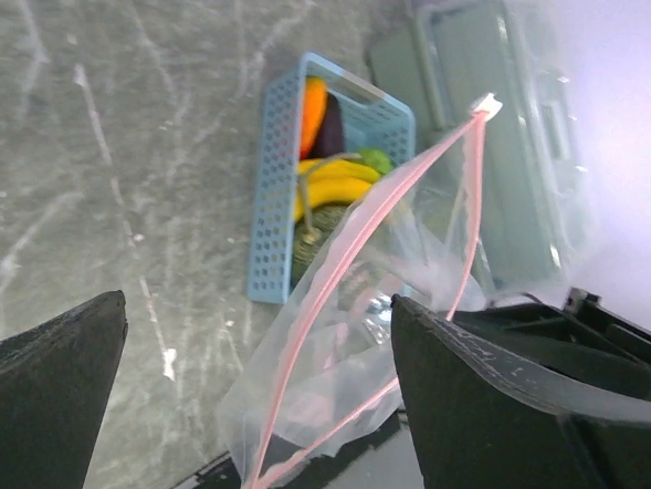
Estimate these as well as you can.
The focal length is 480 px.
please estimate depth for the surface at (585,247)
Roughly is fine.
about 728 millimeters
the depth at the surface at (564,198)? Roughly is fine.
about 682 millimeters
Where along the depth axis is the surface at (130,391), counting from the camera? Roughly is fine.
about 449 millimeters
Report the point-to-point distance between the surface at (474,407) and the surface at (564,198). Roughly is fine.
about 668 millimeters
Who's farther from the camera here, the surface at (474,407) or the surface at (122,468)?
the surface at (122,468)
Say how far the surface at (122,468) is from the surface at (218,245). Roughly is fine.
about 247 millimeters
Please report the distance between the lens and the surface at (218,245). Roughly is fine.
about 533 millimeters
